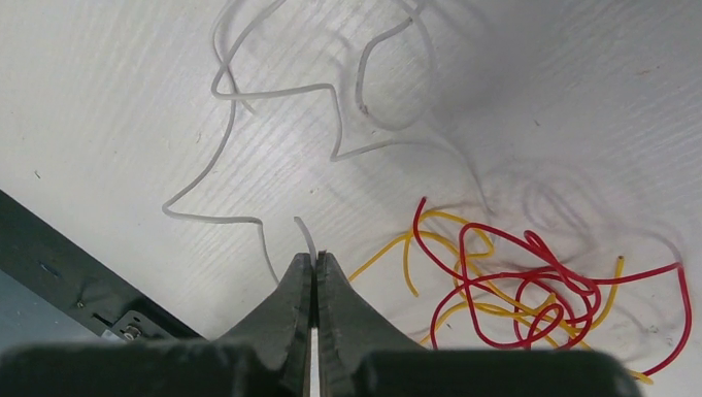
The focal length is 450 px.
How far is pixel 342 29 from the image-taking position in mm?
150

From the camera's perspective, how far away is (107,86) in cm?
19.7

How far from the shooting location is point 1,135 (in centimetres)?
24.4

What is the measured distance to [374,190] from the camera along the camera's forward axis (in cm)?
18.9

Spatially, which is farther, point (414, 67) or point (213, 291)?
point (213, 291)

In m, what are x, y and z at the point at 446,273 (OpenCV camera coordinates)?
(0.044, 0.035, 0.208)

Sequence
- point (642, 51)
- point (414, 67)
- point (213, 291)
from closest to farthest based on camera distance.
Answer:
point (642, 51), point (414, 67), point (213, 291)

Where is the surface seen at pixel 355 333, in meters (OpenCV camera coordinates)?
(0.001, 0.024, 0.080)

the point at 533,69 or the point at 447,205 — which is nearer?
the point at 533,69

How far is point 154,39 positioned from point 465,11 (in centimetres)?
11.9

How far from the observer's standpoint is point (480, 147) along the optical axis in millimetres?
163

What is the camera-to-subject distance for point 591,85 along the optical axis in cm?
14.0

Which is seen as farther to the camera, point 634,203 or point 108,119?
point 108,119

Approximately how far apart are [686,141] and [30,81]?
0.27 meters

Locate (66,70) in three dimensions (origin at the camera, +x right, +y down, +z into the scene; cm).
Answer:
(-13.2, -5.9, 19.7)

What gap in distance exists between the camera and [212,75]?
17.6 centimetres

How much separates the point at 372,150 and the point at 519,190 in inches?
2.23

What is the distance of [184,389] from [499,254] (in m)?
0.18

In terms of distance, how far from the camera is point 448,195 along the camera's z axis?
0.18 meters

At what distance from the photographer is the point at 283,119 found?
18.0cm

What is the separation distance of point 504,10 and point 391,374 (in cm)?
12.8

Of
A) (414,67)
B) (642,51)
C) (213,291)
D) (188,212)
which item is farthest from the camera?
(213,291)

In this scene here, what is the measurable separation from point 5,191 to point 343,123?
25.7cm
